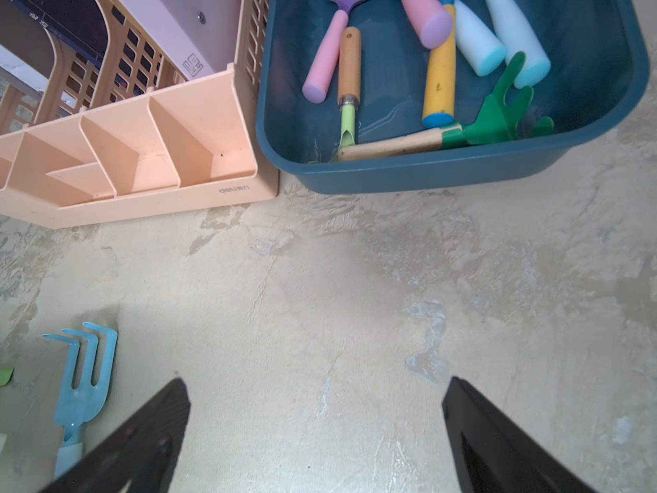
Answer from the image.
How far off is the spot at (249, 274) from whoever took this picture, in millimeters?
272 mm or so.

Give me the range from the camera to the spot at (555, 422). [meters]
Around 0.187 m.

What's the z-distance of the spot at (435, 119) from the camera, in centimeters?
24.4 cm, roughly.

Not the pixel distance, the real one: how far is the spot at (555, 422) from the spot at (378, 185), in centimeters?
About 19.1 cm apart.

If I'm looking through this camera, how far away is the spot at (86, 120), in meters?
Looks like 0.255 m.

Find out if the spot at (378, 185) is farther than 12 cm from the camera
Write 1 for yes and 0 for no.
1

